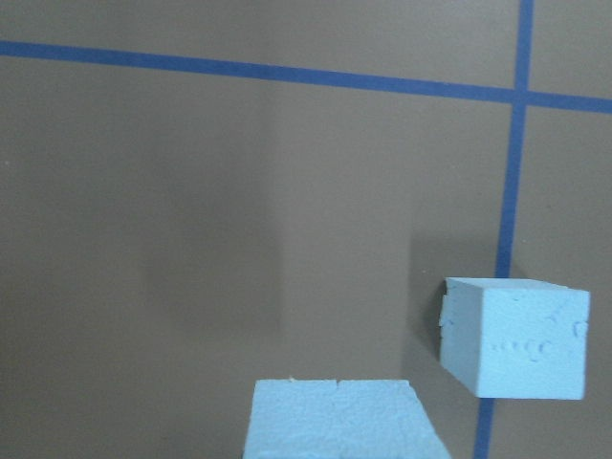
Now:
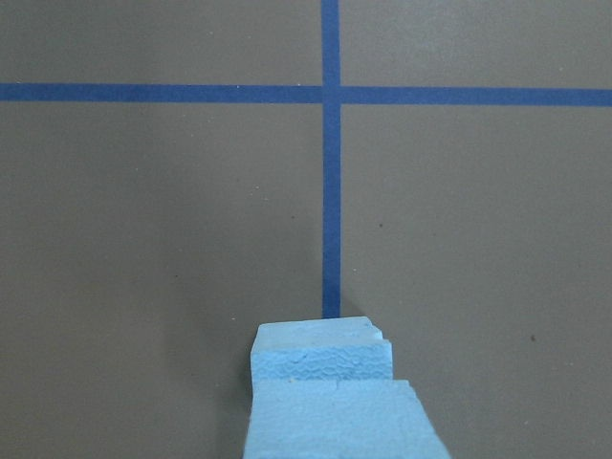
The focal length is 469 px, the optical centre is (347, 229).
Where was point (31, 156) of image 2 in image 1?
[217, 116]
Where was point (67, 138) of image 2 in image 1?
[249, 103]
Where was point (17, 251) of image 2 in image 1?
[200, 195]
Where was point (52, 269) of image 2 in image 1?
[227, 212]
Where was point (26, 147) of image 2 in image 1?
[214, 108]
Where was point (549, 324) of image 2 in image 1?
out of view
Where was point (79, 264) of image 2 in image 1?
[251, 210]
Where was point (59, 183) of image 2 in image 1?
[239, 140]
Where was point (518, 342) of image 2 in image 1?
out of view
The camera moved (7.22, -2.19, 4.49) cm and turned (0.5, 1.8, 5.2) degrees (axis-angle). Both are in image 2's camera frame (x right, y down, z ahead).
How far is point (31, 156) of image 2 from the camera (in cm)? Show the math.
In image 1: (217, 116)
Lens distortion: small
Without the rotation = (217, 116) rotated by (-0.5, -1.8, -5.2) degrees = (192, 132)
Shift in x = 192 - 31 = 161 px
Pixels from centre = 192 - 347 = -155 px
Depth = (focal length · move right - pixels from centre · move ahead) / shift = (469 · 7.22 - (-155) · 4.49) / 161 = (3386.18 - (-695.95)) / 161 = 4082.13 / 161 = 25.4 cm
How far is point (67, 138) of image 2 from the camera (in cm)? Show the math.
In image 1: (249, 103)
Lens distortion: small
Without the rotation = (249, 103) rotated by (-0.5, -1.8, -5.2) degrees = (223, 117)
Shift in x = 223 - 67 = 156 px
Pixels from centre = 223 - 347 = -124 px
Depth = (focal length · move right - pixels from centre · move ahead) / shift = (469 · 7.22 - (-124) · 4.49) / 156 = (3386.18 - (-556.76)) / 156 = 3942.94 / 156 = 25.3 cm
